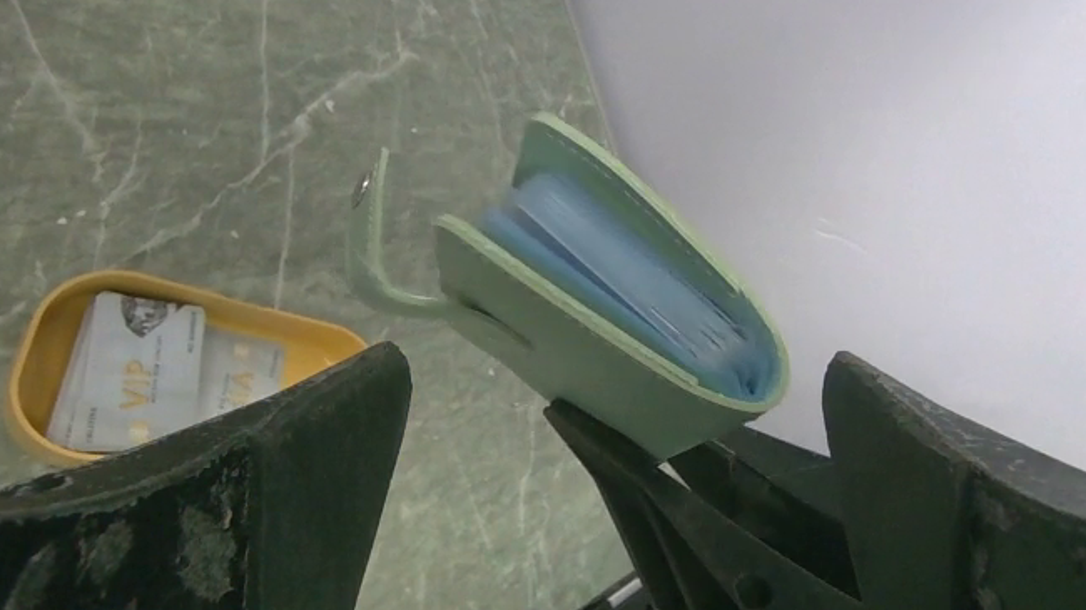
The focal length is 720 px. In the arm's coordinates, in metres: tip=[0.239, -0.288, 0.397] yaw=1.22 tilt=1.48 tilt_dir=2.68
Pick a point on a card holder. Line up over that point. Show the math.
Card holder: pixel (593, 296)
Going straight down, the gripper lands at: (613, 359)
Error right in the picture: about -0.011 m
Error up in the picture: about 0.009 m
Picture right, in the arm's axes = (cos(yaw), sin(yaw)) = (cos(1.22), sin(1.22)) = (0.344, 0.939)
Picture up, in the arm's axes = (-sin(yaw), cos(yaw)) = (-0.939, 0.344)
Move = error right * picture right + error up * picture up = -0.011 * (0.344, 0.939) + 0.009 * (-0.939, 0.344) = (-0.012, -0.007) m
Goal = tip + move = (0.239, -0.288) + (-0.012, -0.007) = (0.227, -0.295) m
Distance to move = sqrt((-0.012)^2 + (-0.007)^2) = 0.014 m
Lined up to begin with (within 0.02 m)? 0.014 < 0.02, so yes
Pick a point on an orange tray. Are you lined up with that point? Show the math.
Orange tray: pixel (318, 341)
Going straight down, the gripper lands at: (613, 359)
Error right in the picture: about 0.088 m (measured parallel to the ground, though from here the point appears left of the landing spot)
Error up in the picture: about 0.150 m
Picture right, in the arm's axes = (cos(yaw), sin(yaw)) = (cos(1.22), sin(1.22)) = (0.344, 0.939)
Picture up, in the arm's axes = (-sin(yaw), cos(yaw)) = (-0.939, 0.344)
Move = error right * picture right + error up * picture up = 0.088 * (0.344, 0.939) + 0.150 * (-0.939, 0.344) = (-0.111, 0.134) m
Goal = tip + move = (0.239, -0.288) + (-0.111, 0.134) = (0.128, -0.154) m
Distance to move = sqrt((-0.111)^2 + 0.134^2) = 0.174 m
Lined up (within 0.02 m)? 0.174 >= 0.02, so no
